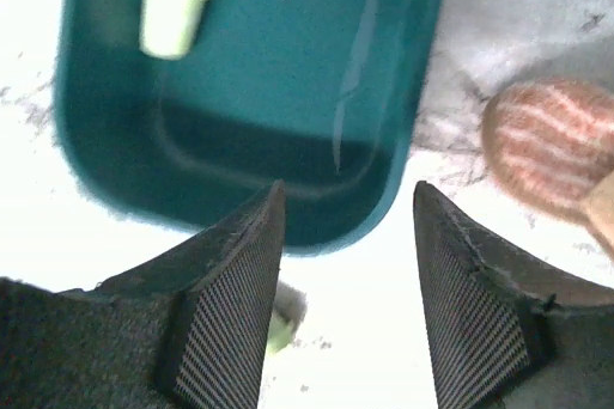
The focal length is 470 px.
Query: If the striped mitt tows the capsule at (x=172, y=6) behind it, which way is the pair heading in the image, left or right?
Result: right
Query: If I nudge the capsule at (x=172, y=6) closer to the striped mitt, which way does it travel in the photo, left or right?
Result: right
Query: With y measured downward from the top of the image, whose center has the higher y number, the striped mitt or the capsule at (x=172, y=6)?
Result: the striped mitt
Query: If detections are sorted by top-left-origin y in descending order, which comes first, the capsule at (x=172, y=6) or the striped mitt?
Result: the striped mitt
